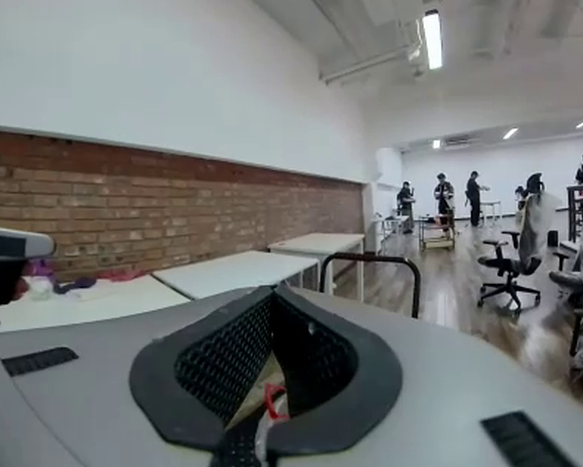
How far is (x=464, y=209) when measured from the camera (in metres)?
5.093

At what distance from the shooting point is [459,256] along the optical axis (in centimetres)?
344.3

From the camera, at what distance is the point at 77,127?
63.0 cm

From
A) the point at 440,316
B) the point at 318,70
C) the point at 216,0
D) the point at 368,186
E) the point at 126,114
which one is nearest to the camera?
the point at 126,114

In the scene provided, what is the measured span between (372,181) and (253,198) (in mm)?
3015

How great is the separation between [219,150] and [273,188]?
75.9 cm

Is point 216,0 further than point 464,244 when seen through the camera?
No

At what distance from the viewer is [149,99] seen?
0.872 metres

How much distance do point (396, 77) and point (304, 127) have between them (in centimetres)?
246.0

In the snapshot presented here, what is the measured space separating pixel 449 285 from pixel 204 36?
3.496 m

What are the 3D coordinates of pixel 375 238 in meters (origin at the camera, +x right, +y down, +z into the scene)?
(1.552, 0.128, 4.087)

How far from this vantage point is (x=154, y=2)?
2.334ft

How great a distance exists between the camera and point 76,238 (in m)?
0.794

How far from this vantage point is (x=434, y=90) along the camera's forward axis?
9.689 ft

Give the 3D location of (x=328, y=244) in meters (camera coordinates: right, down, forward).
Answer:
(0.310, 0.097, 1.897)

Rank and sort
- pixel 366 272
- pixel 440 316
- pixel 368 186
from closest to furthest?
pixel 440 316 → pixel 366 272 → pixel 368 186

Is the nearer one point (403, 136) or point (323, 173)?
point (323, 173)

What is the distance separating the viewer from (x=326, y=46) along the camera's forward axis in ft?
7.213

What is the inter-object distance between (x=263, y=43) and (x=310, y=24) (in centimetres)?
81.7

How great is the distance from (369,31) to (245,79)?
2056 mm

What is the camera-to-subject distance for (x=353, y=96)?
3483 mm

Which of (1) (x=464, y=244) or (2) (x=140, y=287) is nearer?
(2) (x=140, y=287)

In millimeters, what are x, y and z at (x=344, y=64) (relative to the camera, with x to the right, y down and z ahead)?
(816, -2340, 2540)
